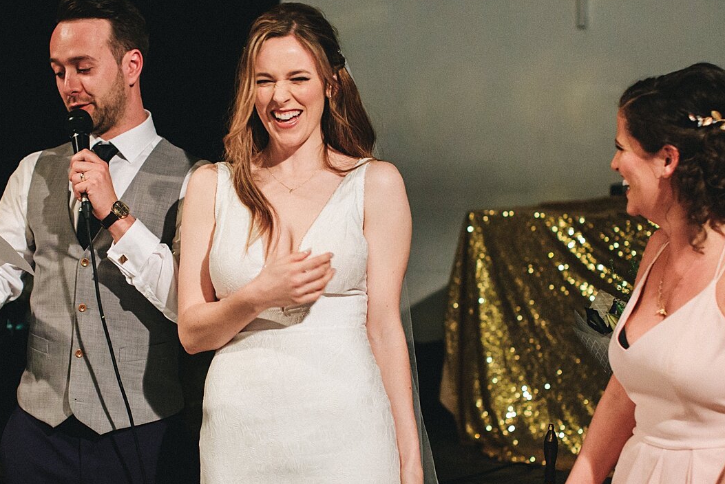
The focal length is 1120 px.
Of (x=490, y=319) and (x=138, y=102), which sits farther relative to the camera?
(x=490, y=319)

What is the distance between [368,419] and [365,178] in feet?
1.69

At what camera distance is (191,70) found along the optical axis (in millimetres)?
4039

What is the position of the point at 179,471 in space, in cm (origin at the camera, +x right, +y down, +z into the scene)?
(-44, 55, 265)

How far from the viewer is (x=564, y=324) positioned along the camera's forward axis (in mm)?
4364

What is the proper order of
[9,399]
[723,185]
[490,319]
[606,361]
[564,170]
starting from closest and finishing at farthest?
[723,185] → [9,399] → [606,361] → [490,319] → [564,170]

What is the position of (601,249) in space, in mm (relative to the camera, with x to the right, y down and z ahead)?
(891, 29, 4272)

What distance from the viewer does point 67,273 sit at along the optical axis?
102 inches

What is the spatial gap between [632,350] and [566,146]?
358 centimetres

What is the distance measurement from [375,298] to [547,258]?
2.11m

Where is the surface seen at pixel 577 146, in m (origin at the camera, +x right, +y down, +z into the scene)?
(1.06, -0.47, 5.65)

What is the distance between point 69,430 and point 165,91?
165 centimetres

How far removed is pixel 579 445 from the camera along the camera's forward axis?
4331 mm

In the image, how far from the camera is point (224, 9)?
14.4ft

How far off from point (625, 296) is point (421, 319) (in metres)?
1.95

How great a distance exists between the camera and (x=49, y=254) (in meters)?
2.63

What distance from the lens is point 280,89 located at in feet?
7.78

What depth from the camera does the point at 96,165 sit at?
2472 mm

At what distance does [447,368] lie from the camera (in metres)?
4.61

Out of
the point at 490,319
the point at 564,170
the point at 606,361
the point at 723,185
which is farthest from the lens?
the point at 564,170

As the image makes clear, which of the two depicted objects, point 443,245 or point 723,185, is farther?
point 443,245

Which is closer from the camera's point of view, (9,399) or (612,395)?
(612,395)

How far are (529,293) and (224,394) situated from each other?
7.38ft
